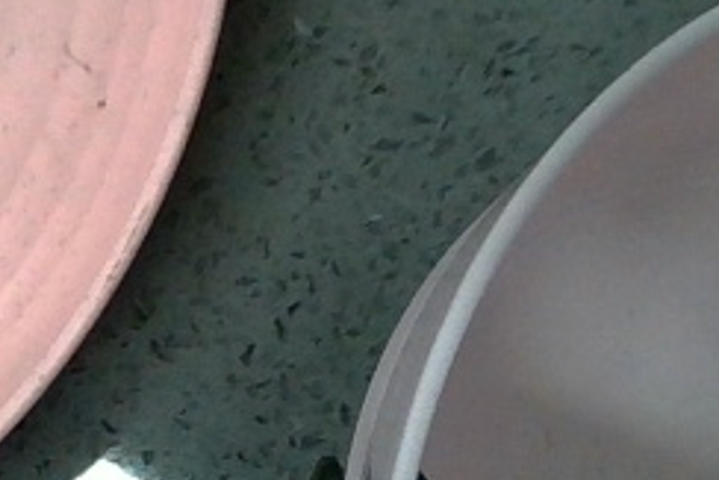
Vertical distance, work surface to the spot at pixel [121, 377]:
0.0 inches
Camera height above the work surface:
7.0 inches
